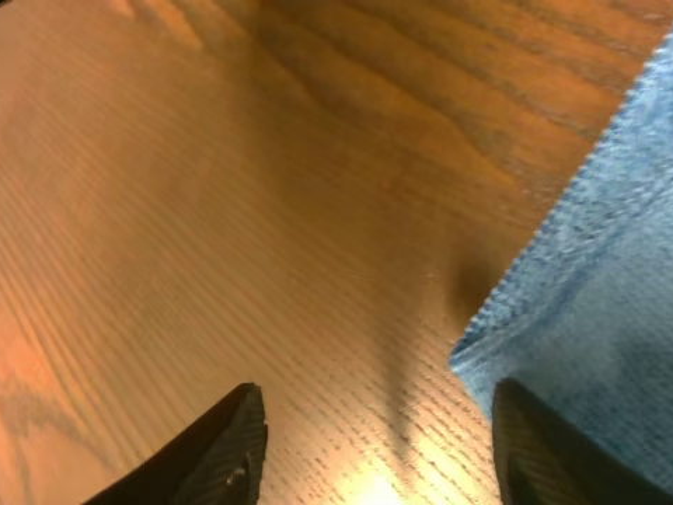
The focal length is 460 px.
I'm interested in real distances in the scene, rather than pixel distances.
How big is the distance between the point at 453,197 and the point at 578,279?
43 mm

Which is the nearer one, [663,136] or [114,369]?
[663,136]

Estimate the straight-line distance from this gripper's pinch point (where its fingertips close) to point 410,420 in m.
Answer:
0.048

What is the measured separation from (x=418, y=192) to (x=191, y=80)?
0.412 feet

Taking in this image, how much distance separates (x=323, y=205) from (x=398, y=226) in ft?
0.101

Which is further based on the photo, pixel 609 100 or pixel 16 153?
pixel 16 153

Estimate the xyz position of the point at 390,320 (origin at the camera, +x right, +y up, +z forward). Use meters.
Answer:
(0.017, -0.022, 0.144)

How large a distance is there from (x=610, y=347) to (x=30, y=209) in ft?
0.965

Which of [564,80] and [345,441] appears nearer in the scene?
[564,80]

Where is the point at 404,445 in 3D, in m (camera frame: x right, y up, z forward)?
(0.021, -0.059, 0.137)

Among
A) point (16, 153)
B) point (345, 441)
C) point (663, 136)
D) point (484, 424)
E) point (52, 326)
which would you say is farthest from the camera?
point (16, 153)

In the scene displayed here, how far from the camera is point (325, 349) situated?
0.156 metres

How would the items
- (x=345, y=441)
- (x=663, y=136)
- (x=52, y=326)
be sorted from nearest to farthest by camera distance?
1. (x=663, y=136)
2. (x=345, y=441)
3. (x=52, y=326)

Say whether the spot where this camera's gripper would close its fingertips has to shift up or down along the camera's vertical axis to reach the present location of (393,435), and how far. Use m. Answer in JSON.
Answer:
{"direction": "down", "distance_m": 0.022}

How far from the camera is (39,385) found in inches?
9.65

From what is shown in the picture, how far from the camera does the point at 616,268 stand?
0.358ft

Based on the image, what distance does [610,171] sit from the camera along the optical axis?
10.9 cm

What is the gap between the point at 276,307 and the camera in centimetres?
16.9

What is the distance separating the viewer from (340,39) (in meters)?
0.167

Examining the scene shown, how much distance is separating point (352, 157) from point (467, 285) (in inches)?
2.36

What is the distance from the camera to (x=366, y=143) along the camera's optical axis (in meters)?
0.156

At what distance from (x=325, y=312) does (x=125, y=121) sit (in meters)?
0.150

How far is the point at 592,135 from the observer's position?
0.118 m

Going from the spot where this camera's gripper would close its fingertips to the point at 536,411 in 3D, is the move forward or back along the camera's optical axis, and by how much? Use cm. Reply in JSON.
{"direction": "back", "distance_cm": 1.8}

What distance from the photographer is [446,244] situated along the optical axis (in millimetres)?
137

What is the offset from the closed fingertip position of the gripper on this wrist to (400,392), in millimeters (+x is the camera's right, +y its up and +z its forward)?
(13, -9, 45)

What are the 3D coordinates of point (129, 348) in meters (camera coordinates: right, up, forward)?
(-0.092, -0.043, 0.211)
